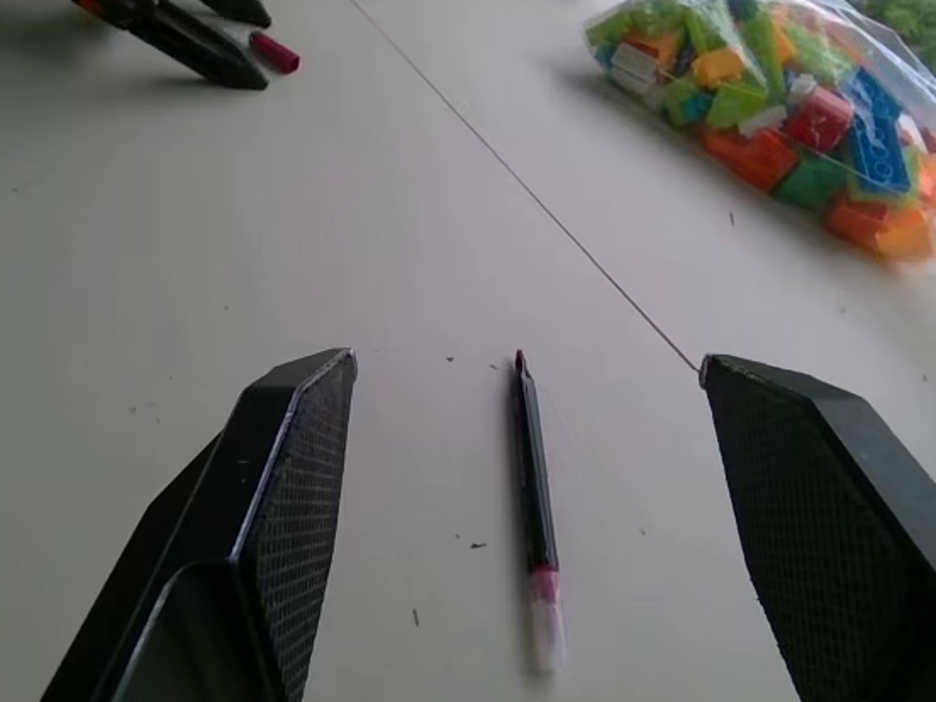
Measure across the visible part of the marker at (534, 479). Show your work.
Actual size ≈ 12.5 cm
Edges: (523, 353), (552, 670)
Apparent size = √((552 − 523)² + (670 − 353)²) = 318 px
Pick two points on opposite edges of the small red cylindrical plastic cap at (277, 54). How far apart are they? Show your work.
Actual size ≈ 3.1 cm
Edges: (252, 33), (296, 69)
Apparent size = √((296 − 252)² + (69 − 33)²) = 57 px
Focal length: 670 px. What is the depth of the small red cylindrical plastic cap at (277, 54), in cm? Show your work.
Distance = focal length × actual size ÷ apparent size = 670 × 3.1 ÷ 57 = 36.4 cm
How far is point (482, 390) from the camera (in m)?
0.28
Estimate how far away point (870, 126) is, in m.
0.41
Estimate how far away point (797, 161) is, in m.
0.44
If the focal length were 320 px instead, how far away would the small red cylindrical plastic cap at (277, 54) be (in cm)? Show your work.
Distance = focal length × actual size ÷ apparent size = 320 × 3.1 ÷ 57 = 17.4 cm
